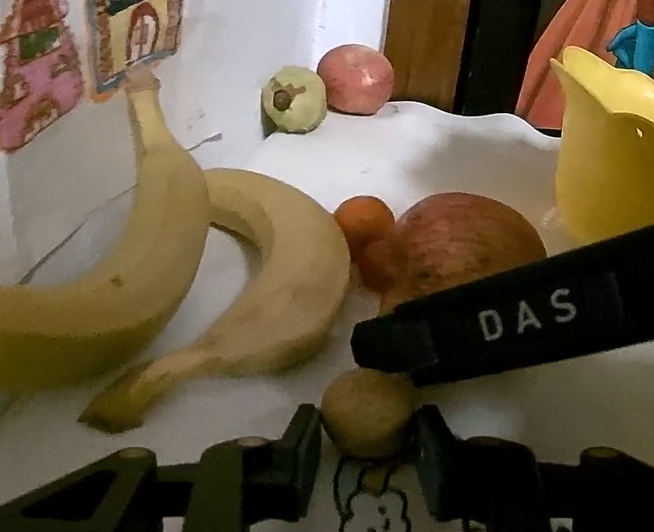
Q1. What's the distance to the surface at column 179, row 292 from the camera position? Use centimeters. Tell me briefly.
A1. Estimated at 19.6 centimeters.

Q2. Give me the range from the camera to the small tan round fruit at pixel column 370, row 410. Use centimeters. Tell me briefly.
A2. Around 13.9 centimeters.

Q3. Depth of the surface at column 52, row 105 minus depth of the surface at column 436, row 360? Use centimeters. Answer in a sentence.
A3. It's 5.8 centimeters farther away.

